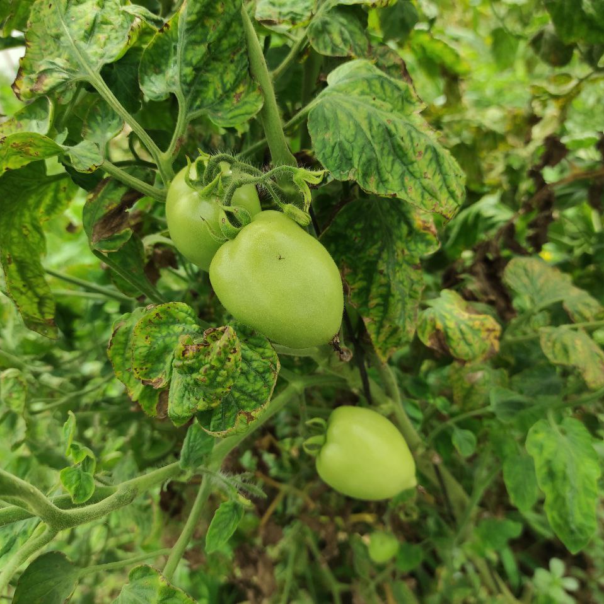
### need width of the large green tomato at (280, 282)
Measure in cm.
5.6 centimetres.

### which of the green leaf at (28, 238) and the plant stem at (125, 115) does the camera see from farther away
The green leaf.

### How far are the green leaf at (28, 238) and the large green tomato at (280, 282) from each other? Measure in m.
0.161 metres.

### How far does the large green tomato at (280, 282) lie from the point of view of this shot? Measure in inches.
10.0 inches.

